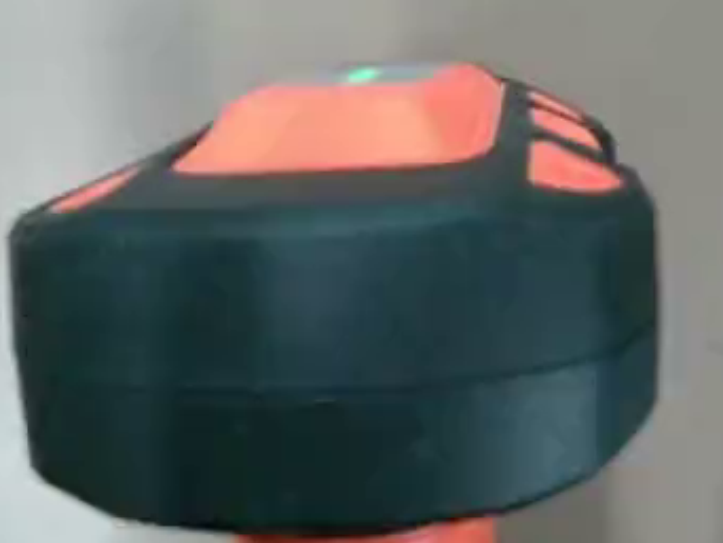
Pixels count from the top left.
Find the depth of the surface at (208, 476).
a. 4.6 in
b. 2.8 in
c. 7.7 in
b
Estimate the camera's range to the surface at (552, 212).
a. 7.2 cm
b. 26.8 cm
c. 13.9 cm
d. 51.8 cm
a
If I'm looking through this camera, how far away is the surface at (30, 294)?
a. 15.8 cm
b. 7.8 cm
b
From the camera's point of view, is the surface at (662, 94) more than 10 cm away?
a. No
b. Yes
b
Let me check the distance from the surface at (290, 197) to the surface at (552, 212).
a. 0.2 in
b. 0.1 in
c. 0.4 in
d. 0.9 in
d
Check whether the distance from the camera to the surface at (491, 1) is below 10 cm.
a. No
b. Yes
a
